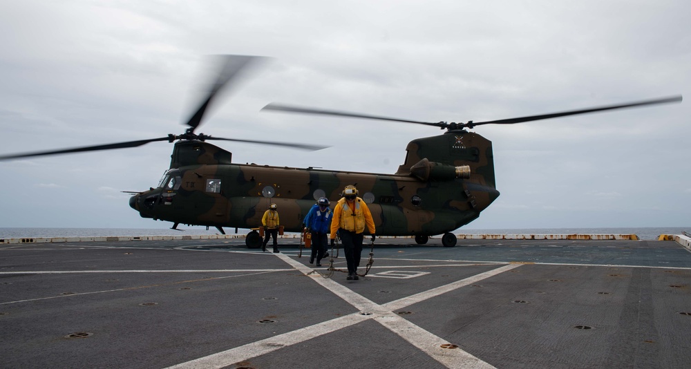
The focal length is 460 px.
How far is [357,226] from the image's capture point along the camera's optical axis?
370 inches

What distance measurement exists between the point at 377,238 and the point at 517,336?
87.4ft

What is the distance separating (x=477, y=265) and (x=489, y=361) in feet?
28.2

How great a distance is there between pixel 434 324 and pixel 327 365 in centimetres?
184

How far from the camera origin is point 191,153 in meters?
19.7

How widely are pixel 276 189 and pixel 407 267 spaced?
32.3 ft

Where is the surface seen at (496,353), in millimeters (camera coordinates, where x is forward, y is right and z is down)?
(4086, 1344, 1503)

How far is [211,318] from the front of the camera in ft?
18.0

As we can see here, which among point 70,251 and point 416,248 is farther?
point 416,248

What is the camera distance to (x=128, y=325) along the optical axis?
5.13 m

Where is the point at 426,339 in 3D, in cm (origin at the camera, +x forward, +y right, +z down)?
(452, 80, 153)

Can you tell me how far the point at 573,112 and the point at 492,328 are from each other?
13.2 meters

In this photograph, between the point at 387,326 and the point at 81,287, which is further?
the point at 81,287

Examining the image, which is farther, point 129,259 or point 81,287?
point 129,259

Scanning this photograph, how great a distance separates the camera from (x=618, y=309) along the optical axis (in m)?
6.04

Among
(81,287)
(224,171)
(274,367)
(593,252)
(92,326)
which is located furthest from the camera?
(224,171)

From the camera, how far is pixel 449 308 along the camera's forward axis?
610 cm

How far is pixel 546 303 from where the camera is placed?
6504 mm

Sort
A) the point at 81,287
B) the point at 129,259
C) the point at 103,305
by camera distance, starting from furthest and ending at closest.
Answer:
the point at 129,259 > the point at 81,287 > the point at 103,305

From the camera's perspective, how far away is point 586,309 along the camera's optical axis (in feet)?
19.9

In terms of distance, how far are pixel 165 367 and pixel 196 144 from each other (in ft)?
55.8

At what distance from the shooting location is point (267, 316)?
18.3ft

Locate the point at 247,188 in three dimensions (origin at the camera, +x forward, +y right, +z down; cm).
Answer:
(1978, -424, 16)
